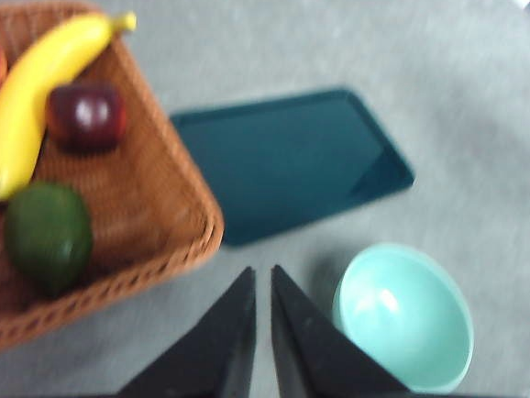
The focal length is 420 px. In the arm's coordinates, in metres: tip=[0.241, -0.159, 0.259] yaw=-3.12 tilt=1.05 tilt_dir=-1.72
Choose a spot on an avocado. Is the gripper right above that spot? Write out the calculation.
Avocado: at (48, 234)
Where the gripper would land: below the picture
Offset right in the picture ~ -0.104 m
Offset up in the picture ~ 0.092 m
Picture right, in the arm's axes = (cos(yaw), sin(yaw)) = (cos(-3.12), sin(-3.12)) = (-1.000, -0.022)
Picture up, in the arm's axes = (-sin(yaw), cos(yaw)) = (0.022, -1.000)
Move = offset right * picture right + offset up * picture up = -0.104 * (-1.000, -0.022) + 0.092 * (0.022, -1.000) = (0.106, -0.090) m
Goal = tip + move = (0.241, -0.159) + (0.106, -0.090) = (0.347, -0.249) m
Distance to move = sqrt(0.106**2 + (-0.090)**2) = 0.139 m
Lined up (within 0.02 m)? 0.139 >= 0.02, so no
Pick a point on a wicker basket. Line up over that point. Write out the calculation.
Wicker basket: at (171, 188)
Where the gripper would land: below the picture
Offset right in the picture ~ -0.030 m
Offset up in the picture ~ 0.156 m
Picture right, in the arm's axes = (cos(yaw), sin(yaw)) = (cos(-3.12), sin(-3.12)) = (-1.000, -0.022)
Picture up, in the arm's axes = (-sin(yaw), cos(yaw)) = (0.022, -1.000)
Move = offset right * picture right + offset up * picture up = -0.030 * (-1.000, -0.022) + 0.156 * (0.022, -1.000) = (0.033, -0.155) m
Goal = tip + move = (0.241, -0.159) + (0.033, -0.155) = (0.274, -0.314) m
Distance to move = sqrt(0.033**2 + (-0.155)**2) = 0.158 m
Lined up to begin with (within 0.02 m)? 0.158 >= 0.02, so no
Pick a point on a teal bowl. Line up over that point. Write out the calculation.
Teal bowl: at (404, 316)
Where the gripper would land: below the picture
Offset right in the picture ~ 0.196 m
Offset up in the picture ~ 0.084 m
Picture right, in the arm's axes = (cos(yaw), sin(yaw)) = (cos(-3.12), sin(-3.12)) = (-1.000, -0.022)
Picture up, in the arm's axes = (-sin(yaw), cos(yaw)) = (0.022, -1.000)
Move = offset right * picture right + offset up * picture up = 0.196 * (-1.000, -0.022) + 0.084 * (0.022, -1.000) = (-0.194, -0.088) m
Goal = tip + move = (0.241, -0.159) + (-0.194, -0.088) = (0.047, -0.247) m
Distance to move = sqrt((-0.194)**2 + (-0.088)**2) = 0.213 m
Lined up to begin with (within 0.02 m)? 0.213 >= 0.02, so no
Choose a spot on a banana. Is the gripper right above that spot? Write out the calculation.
Banana: at (28, 95)
Where the gripper would land: below the picture
Offset right in the picture ~ -0.152 m
Offset up in the picture ~ 0.211 m
Picture right, in the arm's axes = (cos(yaw), sin(yaw)) = (cos(-3.12), sin(-3.12)) = (-1.000, -0.022)
Picture up, in the arm's axes = (-sin(yaw), cos(yaw)) = (0.022, -1.000)
Move = offset right * picture right + offset up * picture up = -0.152 * (-1.000, -0.022) + 0.211 * (0.022, -1.000) = (0.157, -0.208) m
Goal = tip + move = (0.241, -0.159) + (0.157, -0.208) = (0.398, -0.367) m
Distance to move = sqrt(0.157**2 + (-0.208)**2) = 0.261 m
Lined up (within 0.02 m)? 0.261 >= 0.02, so no
